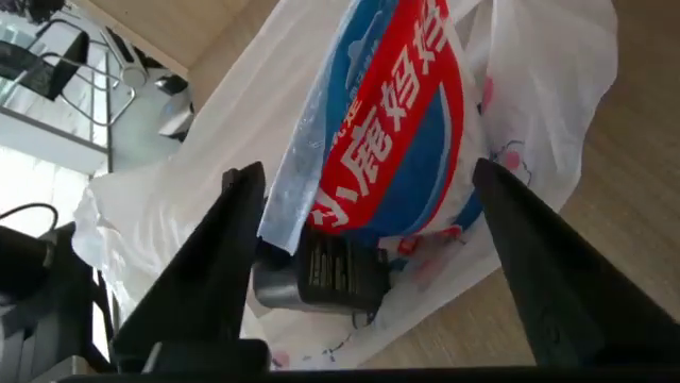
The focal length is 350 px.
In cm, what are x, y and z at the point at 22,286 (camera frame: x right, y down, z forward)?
(-39.4, 12.1, 42.9)

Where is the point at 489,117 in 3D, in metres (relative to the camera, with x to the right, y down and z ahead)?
(0.084, -0.040, 0.194)

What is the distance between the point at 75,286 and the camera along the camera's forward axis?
0.432 metres

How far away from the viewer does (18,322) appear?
427mm

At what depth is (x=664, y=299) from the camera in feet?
0.421

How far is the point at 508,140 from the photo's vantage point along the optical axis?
7.34 inches

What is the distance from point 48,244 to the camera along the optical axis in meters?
0.476

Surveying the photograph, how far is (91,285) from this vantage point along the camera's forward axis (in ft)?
1.454

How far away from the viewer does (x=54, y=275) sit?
0.446 meters

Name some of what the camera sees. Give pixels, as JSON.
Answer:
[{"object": "black cap", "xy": [323, 273]}]

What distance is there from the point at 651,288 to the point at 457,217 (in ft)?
0.256

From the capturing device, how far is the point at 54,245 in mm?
483

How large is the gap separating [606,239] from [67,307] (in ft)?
1.744
